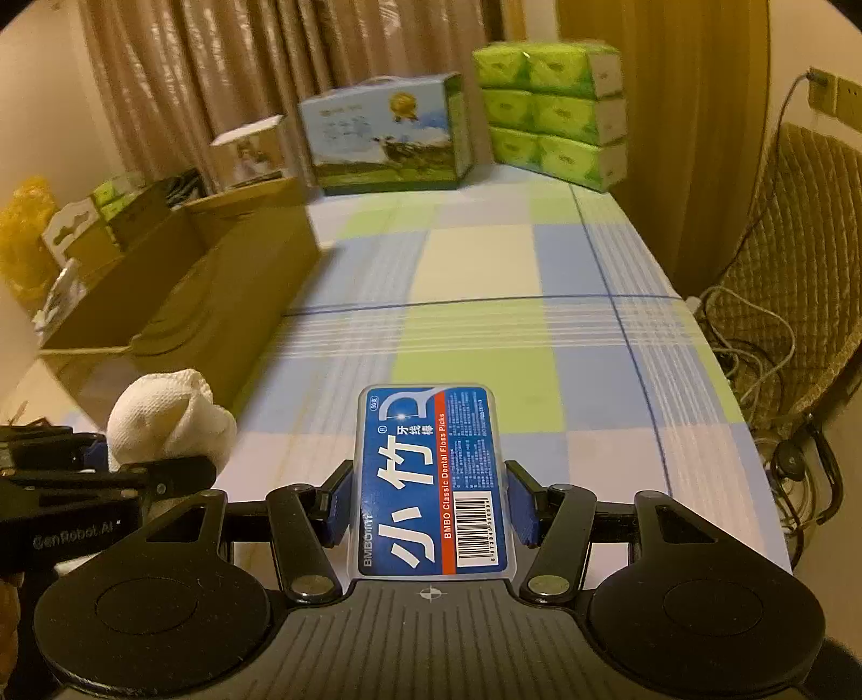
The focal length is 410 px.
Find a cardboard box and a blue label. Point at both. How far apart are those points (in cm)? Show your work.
Cardboard box: pixel (199, 295), depth: about 31.5 cm
Blue label: pixel (429, 492), depth: about 12.0 cm
Offset across the image: about 23.1 cm
Depth offset = 31.5 - 12.0 = 19.5 cm
Distance = sqrt(offset across the image^2 + depth offset^2) = sqrt(23.1^2 + 19.5^2) = 30.2 cm
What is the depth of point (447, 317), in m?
0.42
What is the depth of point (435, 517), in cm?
11.4
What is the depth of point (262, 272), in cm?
41.1
